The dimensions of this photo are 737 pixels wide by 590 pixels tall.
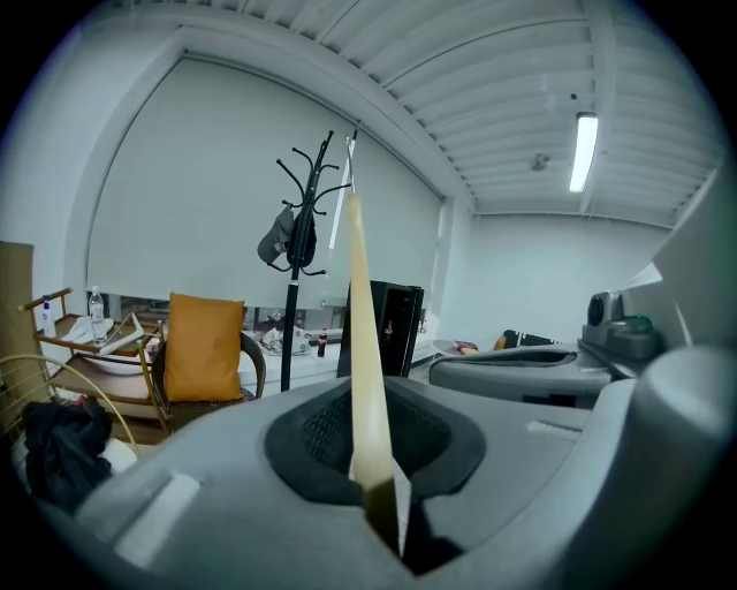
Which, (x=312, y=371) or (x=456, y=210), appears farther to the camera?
(x=456, y=210)

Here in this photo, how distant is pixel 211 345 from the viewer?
0.642 meters

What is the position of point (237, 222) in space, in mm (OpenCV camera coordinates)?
(-845, -455, 923)

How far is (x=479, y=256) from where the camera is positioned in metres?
2.876

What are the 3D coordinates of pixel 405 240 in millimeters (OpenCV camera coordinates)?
(446, -638, 2013)

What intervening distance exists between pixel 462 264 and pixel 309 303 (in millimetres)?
2596

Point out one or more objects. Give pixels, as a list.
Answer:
- hanger (359, 347)

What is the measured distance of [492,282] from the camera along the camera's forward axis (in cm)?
271.9

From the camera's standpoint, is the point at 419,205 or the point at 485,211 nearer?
the point at 419,205

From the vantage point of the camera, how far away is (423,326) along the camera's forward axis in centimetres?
247.0

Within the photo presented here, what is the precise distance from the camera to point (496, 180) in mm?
2057

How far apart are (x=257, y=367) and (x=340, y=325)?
140.3 centimetres

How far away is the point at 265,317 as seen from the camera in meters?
1.387

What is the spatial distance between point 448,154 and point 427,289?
6.373 feet

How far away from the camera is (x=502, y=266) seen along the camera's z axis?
2.631 meters

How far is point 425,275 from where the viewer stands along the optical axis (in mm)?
2387

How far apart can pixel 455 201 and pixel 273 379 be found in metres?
3.194

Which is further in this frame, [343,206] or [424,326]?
[424,326]
